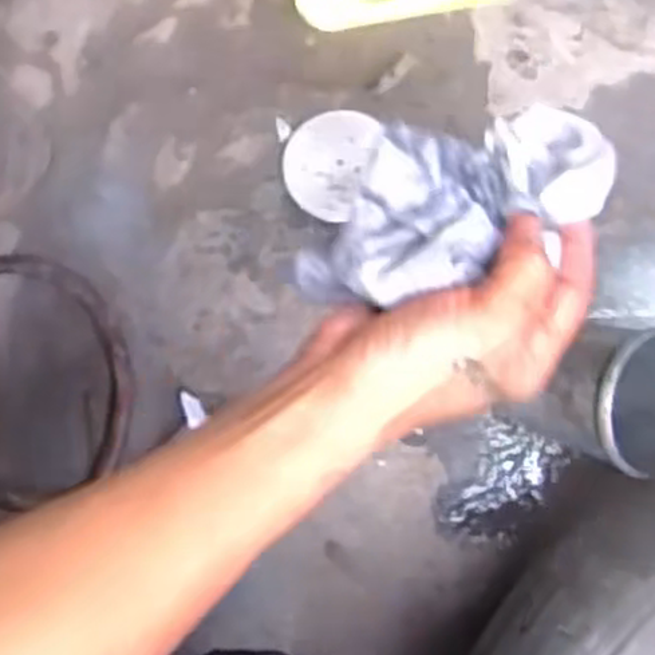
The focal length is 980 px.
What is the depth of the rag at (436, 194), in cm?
44.1
